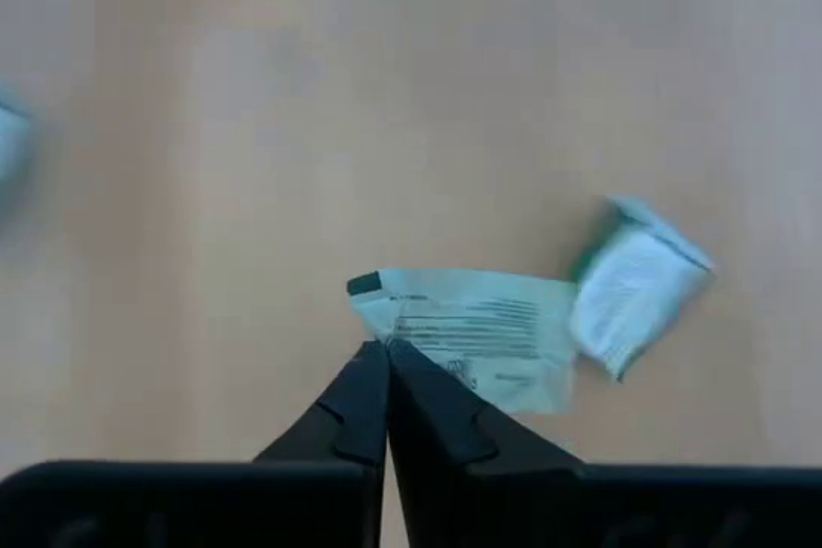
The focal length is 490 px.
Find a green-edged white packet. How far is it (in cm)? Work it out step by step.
Location: (644, 268)
Opposite edges: (586, 253), (671, 325)
Apparent size = √((671 - 586)² + (325 - 253)²) = 111 px
Physical size ≈ 3.4 cm
Distance from the camera = focal length × physical size / apparent size = 490 × 3.4 / 111 = 15.0 cm
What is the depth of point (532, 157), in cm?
16.7
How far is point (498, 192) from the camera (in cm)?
16.7
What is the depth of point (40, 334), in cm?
18.0
